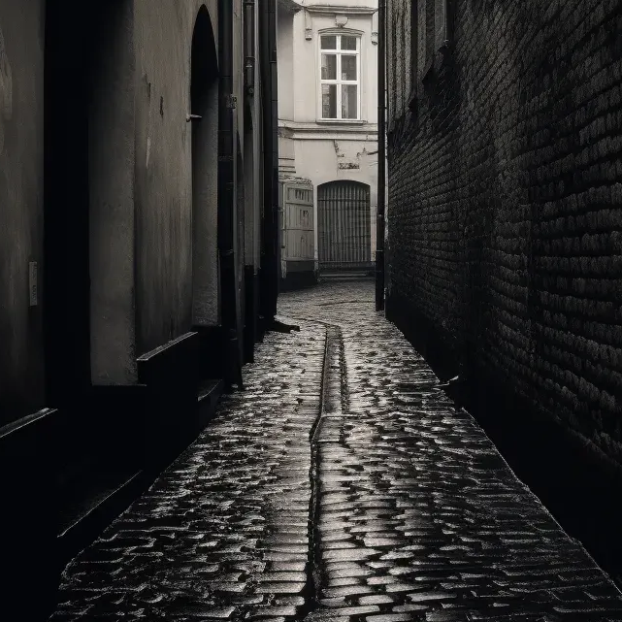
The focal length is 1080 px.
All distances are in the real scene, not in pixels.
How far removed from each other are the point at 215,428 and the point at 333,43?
23617mm

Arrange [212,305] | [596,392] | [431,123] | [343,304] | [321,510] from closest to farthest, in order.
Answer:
[596,392], [321,510], [212,305], [431,123], [343,304]

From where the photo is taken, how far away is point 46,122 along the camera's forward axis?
17.4ft

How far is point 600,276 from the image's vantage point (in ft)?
15.7

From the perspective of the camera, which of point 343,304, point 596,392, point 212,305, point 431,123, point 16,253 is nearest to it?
point 16,253

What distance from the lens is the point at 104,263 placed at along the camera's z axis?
6.14m

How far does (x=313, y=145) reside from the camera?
30380mm

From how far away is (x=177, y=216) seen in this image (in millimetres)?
7790

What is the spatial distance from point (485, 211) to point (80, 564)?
4761mm

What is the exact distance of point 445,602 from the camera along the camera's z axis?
13.8ft

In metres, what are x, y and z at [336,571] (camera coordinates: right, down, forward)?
(0.11, 1.11, 4.65)

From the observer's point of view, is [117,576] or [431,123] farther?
[431,123]

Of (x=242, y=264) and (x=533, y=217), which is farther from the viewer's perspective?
(x=242, y=264)

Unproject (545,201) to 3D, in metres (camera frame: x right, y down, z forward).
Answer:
(1.32, -0.62, 6.03)

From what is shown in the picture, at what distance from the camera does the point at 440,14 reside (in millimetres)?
11268

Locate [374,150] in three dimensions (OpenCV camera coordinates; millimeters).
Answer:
(1787, -4540, 30491)

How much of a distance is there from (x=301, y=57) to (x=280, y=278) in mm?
6935

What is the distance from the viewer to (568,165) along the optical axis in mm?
5409

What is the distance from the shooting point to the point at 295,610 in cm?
415

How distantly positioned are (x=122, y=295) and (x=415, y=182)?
9151mm

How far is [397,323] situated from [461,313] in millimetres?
7602

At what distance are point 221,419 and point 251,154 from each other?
683 cm
